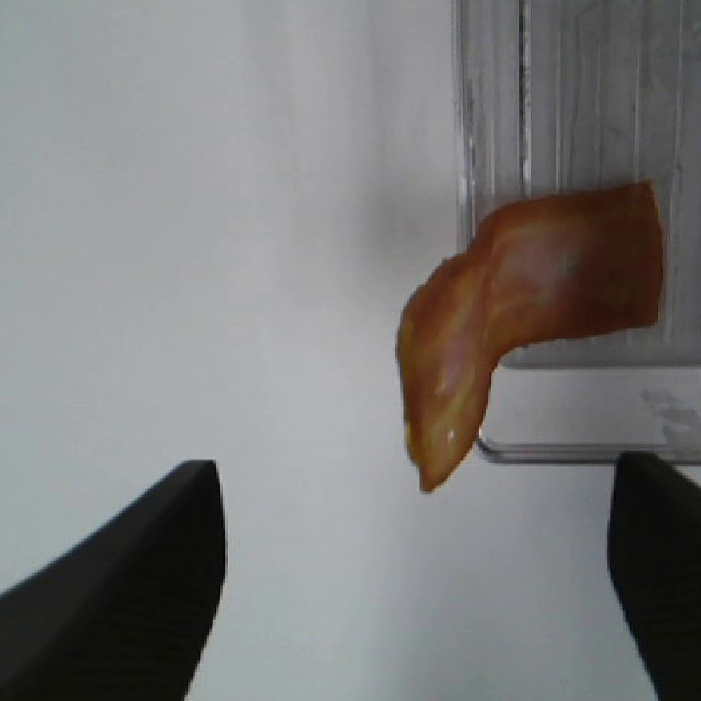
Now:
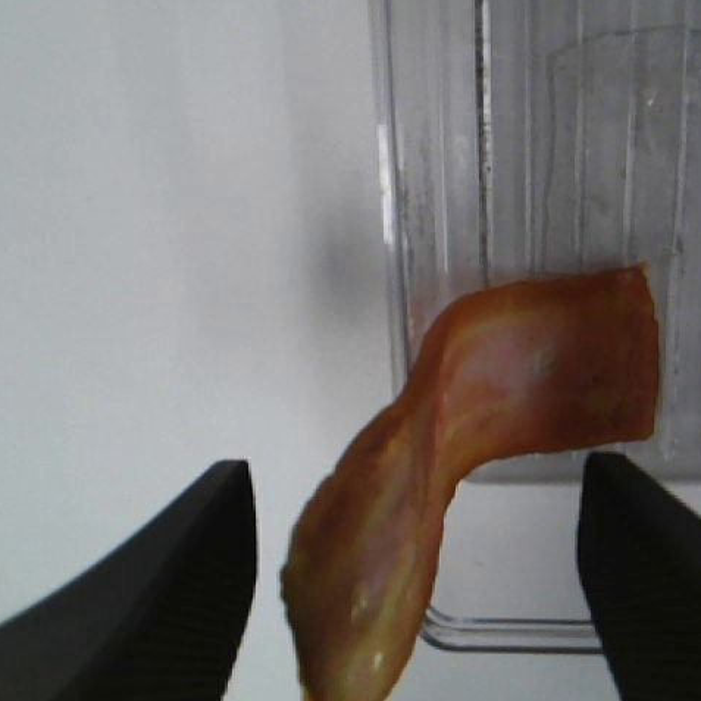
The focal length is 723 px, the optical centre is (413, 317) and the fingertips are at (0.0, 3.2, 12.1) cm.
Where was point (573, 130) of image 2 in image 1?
[594, 73]
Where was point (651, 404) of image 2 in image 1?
[656, 297]
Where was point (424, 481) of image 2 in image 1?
[481, 326]
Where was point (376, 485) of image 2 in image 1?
[453, 304]
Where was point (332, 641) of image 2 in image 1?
[426, 399]
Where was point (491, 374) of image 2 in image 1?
[528, 270]
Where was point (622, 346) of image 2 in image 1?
[632, 248]
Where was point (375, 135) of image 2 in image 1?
[444, 78]
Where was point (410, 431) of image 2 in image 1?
[473, 279]
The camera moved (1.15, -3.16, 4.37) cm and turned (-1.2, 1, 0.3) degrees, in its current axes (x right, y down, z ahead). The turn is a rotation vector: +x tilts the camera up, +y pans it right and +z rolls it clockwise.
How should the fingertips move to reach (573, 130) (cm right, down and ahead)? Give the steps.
In image 1: (594, 73)
Lens distortion: small
Without the rotation = (594, 73) rotated by (1.2, -1, -0.3) degrees = (581, 56)
Parallax in y = 56 - 130 = -74 px
Pixels from centre = 56 - 317 = -261 px
Depth = (focal length · move down - pixels from centre · move ahead) / parallax = (723 · (-3.16) - (-261) · 4.37) / (-74) = (-2284.68 - (-1140.57)) / (-74) = -1144.11 / (-74) = 15.5 cm
Right of the camera = (x - centre x) · depth / focal length = (573 - 413) · 15.5 / 723 = 3.4 cm
Down from the camera = (y - centre y) · depth / focal length = (130 - 317) · 15.5 / 723 = -4.0 cm
From the fingertips = (right, down, depth) - fingertips = (3.4, -4.0, 15.5) - (0.0, 3.2, 12.1) = (3.4, -7.2, 3.4) cm
Between the fingers? no
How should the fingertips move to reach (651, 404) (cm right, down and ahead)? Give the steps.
In image 1: (656, 297)
Lens distortion: small
Without the rotation = (656, 297) rotated by (1.2, -1, -0.3) degrees = (642, 281)
Parallax in y = 281 - 404 = -123 px
Pixels from centre = 281 - 317 = -36 px
Depth = (focal length · move down - pixels from centre · move ahead) / parallax = (723 · (-3.16) - (-36) · 4.37) / (-123) = (-2284.68 - (-157.32)) / (-123) = -2127.36 / (-123) = 17.3 cm
Right of the camera = (x - centre x) · depth / focal length = (651 - 413) · 17.3 / 723 = 5.7 cm
Down from the camera = (y - centre y) · depth / focal length = (404 - 317) · 17.3 / 723 = 2.1 cm
From the fingertips = (right, down, depth) - fingertips = (5.7, 2.1, 17.3) - (0.0, 3.2, 12.1) = (5.7, -1.1, 5.2) cm
Between the fingers? no
